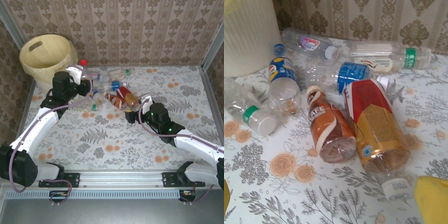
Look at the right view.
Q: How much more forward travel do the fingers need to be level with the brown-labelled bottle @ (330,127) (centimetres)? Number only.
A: 15.8
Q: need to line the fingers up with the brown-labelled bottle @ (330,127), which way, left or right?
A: right
